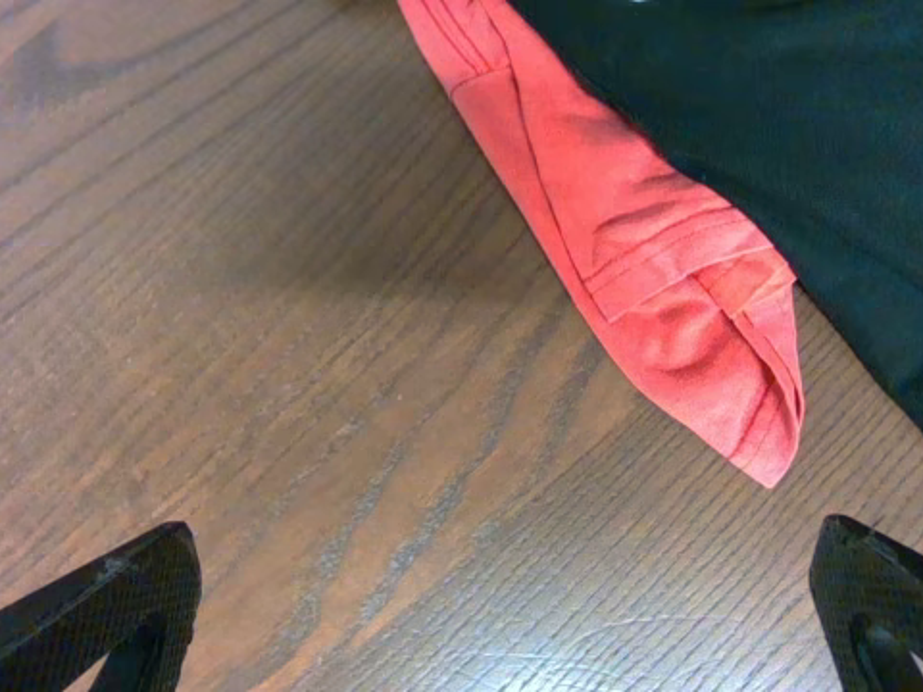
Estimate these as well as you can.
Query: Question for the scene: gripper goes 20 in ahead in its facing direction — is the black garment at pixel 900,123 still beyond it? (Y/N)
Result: N
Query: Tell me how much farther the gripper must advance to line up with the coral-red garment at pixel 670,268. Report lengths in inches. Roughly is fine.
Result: Approx. 5 in.
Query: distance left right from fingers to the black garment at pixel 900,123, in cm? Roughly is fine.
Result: About 15 cm to the right.
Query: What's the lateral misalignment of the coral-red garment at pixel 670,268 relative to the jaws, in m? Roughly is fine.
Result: From here, 0.06 m to the right.
